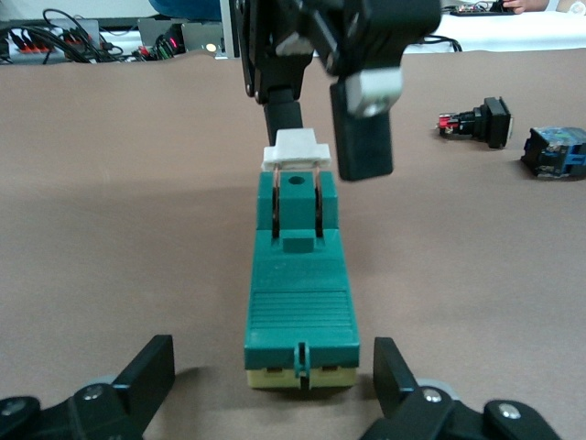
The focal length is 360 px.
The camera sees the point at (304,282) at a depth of 15 cm.
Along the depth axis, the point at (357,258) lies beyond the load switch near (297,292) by 6 cm.
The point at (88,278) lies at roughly 20 cm from the camera.
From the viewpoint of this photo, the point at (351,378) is 14 cm away.
